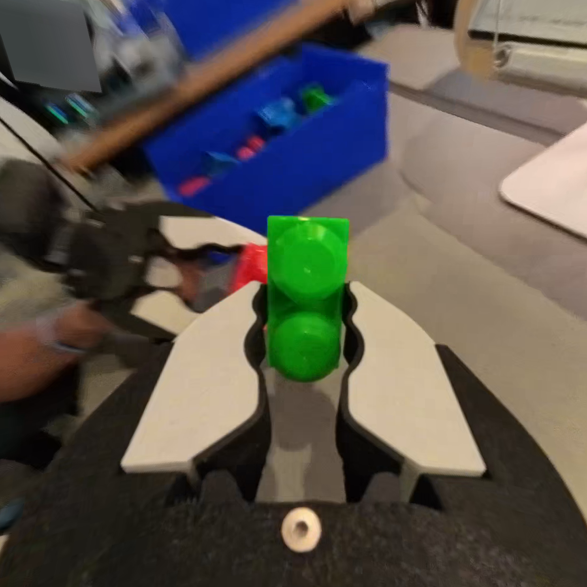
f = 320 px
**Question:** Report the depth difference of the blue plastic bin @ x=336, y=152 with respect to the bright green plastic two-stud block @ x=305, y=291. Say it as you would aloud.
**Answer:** Twenty-eight centimetres

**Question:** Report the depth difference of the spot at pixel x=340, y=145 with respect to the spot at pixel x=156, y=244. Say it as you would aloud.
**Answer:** Twelve centimetres

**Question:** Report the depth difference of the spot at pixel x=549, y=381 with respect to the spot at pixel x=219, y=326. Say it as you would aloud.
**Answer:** Ten centimetres

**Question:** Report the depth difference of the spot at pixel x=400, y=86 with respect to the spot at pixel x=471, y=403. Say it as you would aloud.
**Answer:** Forty-five centimetres

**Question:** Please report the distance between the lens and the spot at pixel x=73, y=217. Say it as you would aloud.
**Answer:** Twenty-three centimetres

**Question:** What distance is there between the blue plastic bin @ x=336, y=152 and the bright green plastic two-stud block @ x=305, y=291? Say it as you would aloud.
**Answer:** Thirty-two centimetres

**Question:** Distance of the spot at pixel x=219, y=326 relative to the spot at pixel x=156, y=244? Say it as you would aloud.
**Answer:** Nineteen centimetres

